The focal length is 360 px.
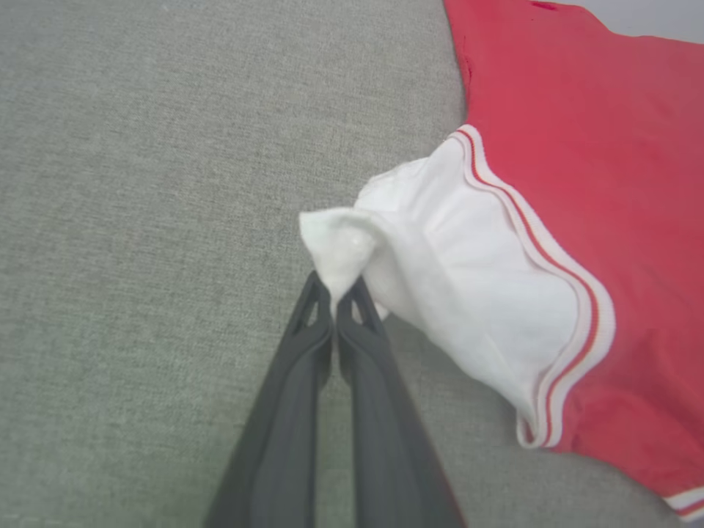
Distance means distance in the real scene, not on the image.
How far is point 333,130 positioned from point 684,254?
0.197m

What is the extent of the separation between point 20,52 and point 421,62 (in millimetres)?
221

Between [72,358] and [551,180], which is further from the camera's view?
[551,180]

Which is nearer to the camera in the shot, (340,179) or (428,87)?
(340,179)

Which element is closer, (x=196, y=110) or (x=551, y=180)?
(x=196, y=110)

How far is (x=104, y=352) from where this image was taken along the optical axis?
11.9 cm

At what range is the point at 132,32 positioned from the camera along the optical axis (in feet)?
0.616

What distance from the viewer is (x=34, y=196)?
134 mm

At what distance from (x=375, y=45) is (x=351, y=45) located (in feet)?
0.058

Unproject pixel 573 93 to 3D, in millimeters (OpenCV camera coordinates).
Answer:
(155, -120, 244)

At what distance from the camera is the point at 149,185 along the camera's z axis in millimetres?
146

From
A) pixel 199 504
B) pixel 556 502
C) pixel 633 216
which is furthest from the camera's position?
pixel 633 216

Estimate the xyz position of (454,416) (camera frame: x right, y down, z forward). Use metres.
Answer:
(0.038, 0.057, 0.136)

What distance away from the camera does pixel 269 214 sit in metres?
0.151

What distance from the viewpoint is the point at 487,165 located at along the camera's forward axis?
17.6 cm

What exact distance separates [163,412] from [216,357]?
0.076 ft

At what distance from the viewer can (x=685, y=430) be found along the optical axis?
0.144 m

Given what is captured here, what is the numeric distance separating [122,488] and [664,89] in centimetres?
42.1

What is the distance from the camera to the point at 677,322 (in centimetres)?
16.0

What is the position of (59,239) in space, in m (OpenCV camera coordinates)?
(-0.110, -0.009, 0.130)

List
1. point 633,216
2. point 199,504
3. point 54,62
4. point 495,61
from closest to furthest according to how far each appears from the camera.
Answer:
point 199,504
point 54,62
point 633,216
point 495,61

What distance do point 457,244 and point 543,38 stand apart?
241 millimetres

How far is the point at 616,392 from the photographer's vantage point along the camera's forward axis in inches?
5.75
